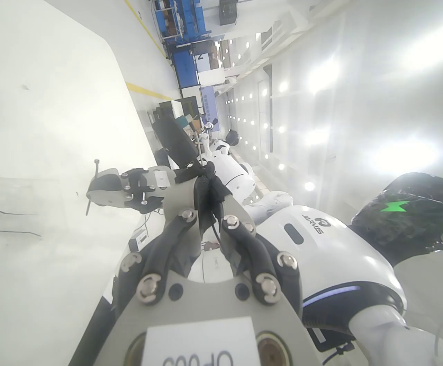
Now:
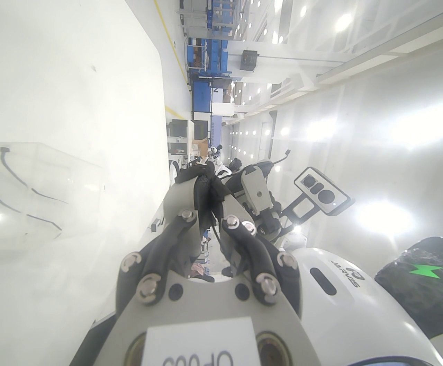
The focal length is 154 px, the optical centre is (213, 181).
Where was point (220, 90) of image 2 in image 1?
[205, 55]
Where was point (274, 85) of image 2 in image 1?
[263, 33]
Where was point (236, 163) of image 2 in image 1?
[233, 135]
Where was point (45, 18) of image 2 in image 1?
out of view
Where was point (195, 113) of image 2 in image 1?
[183, 90]
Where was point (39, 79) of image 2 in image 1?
out of view
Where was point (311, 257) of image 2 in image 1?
[286, 214]
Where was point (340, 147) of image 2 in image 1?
[346, 90]
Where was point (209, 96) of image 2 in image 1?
[193, 66]
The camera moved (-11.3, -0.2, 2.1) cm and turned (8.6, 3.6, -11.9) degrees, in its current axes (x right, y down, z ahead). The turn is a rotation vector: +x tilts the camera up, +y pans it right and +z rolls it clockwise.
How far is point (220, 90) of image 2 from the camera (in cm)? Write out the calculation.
Same point in image 1: (205, 55)
Lens distortion: small
With the camera's turn undone = (205, 55) rotated by (-8.6, -3.6, 11.9) degrees = (218, 89)
Disparity in x = 218 - 220 = -2 px, too small to triangulate
Estimated depth ≈ 608.6 cm
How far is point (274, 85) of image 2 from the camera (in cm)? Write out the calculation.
Same point in image 1: (263, 33)
Lens distortion: small
With the camera's turn undone = (263, 33) rotated by (-8.6, -3.6, 11.9) degrees = (271, 85)
Disparity in x = 271 - 274 = -3 px, too small to triangulate
Estimated depth ≈ 575.2 cm
